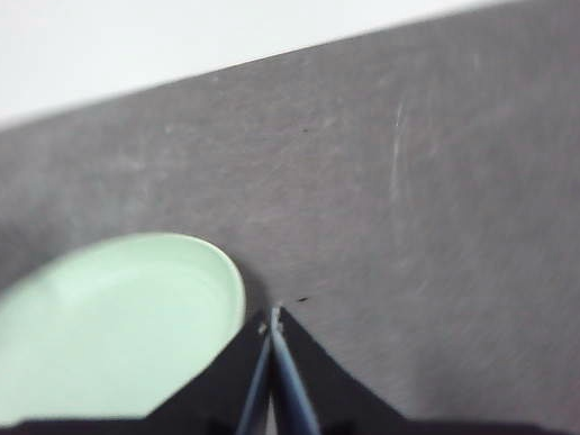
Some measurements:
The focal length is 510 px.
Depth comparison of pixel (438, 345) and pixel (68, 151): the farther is pixel (68, 151).
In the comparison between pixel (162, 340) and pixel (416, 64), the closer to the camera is pixel (162, 340).
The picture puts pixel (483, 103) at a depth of 461 mm.
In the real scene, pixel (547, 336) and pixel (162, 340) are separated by 212 mm, point to point.
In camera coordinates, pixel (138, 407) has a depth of 271 mm.
